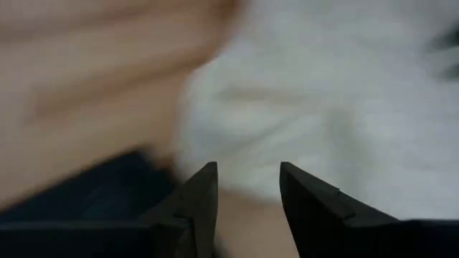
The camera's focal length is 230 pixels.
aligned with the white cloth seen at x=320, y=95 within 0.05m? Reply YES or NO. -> NO
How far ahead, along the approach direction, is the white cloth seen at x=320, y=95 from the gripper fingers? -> Approximately 6in
